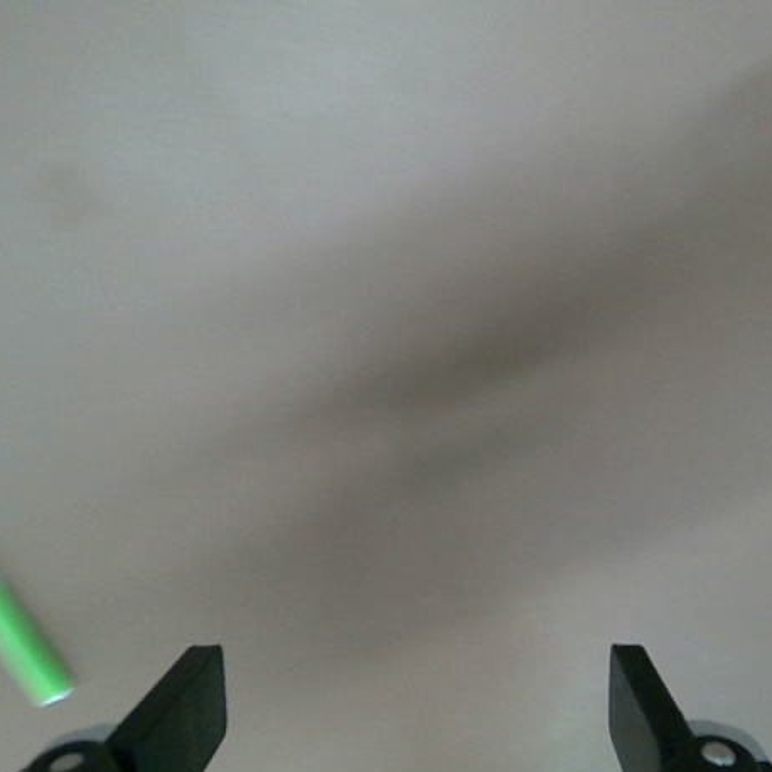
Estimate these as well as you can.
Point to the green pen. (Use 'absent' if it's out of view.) (5, 626)
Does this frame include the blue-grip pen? no
